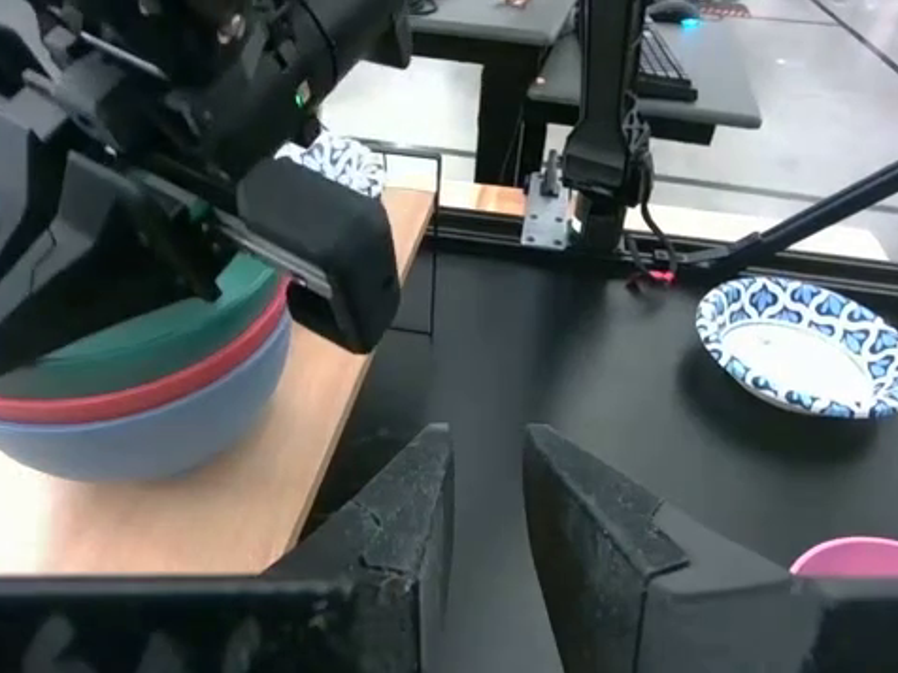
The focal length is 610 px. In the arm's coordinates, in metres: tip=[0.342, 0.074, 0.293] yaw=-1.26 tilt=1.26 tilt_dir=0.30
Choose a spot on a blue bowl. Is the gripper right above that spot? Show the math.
Blue bowl: at (148, 423)
Spot straight below the gripper: below the picture
Gap right in the picture ≈ -0.110 m
Gap up in the picture ≈ 0.078 m
Picture right, in the arm's axes = (cos(yaw), sin(yaw)) = (cos(-1.26), sin(-1.26)) = (0.306, -0.952)
Picture up, in the arm's axes = (-sin(yaw), cos(yaw)) = (0.952, 0.306)
Move = gap right · picture right + gap up · picture up = -0.110 · (0.306, -0.952) + 0.078 · (0.952, 0.306) = (0.041, 0.129) m
Goal = tip + move = (0.342, 0.074) + (0.041, 0.129) = (0.383, 0.203) m
Length of the move = √(0.041² + 0.129²) = 0.135 m
Lined up (within 0.02 m)? 0.135 ≥ 0.02, so no
